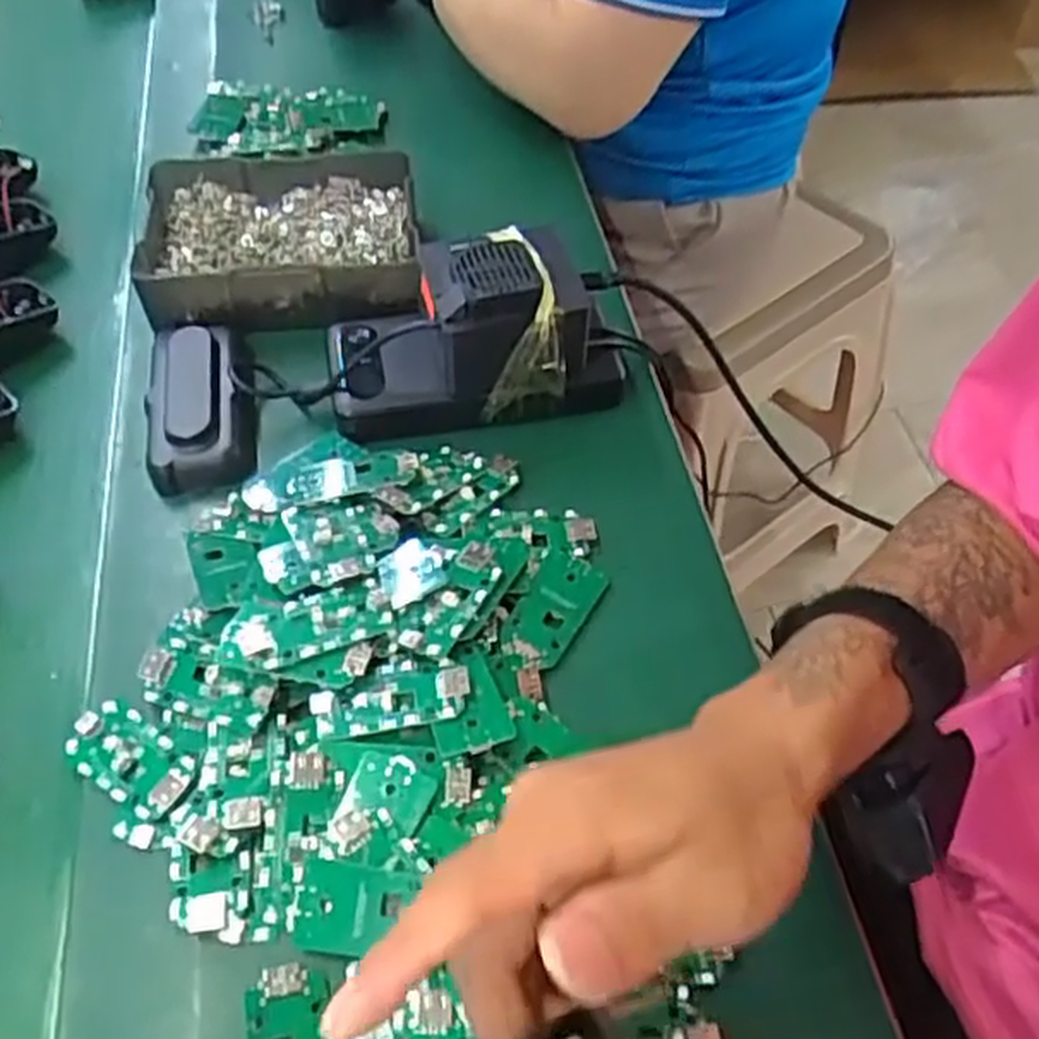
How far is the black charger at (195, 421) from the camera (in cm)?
52.0
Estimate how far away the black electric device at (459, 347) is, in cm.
50.9
